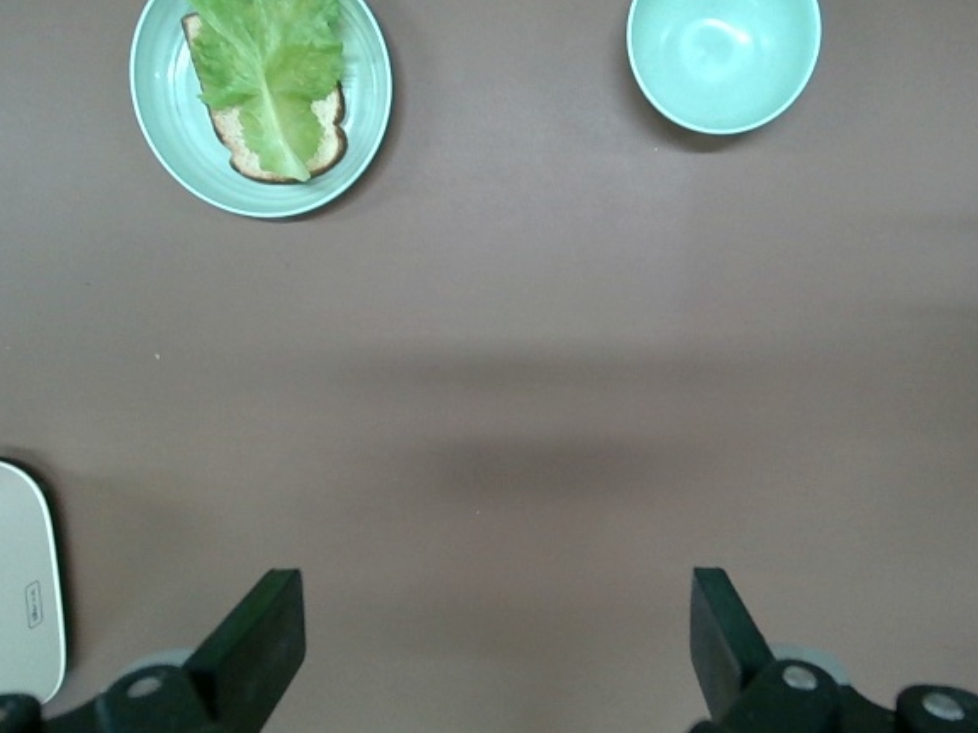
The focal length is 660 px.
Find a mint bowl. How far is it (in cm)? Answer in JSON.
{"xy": [725, 14], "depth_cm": 48.4}
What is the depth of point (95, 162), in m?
0.52
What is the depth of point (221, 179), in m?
0.51
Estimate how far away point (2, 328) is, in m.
0.54
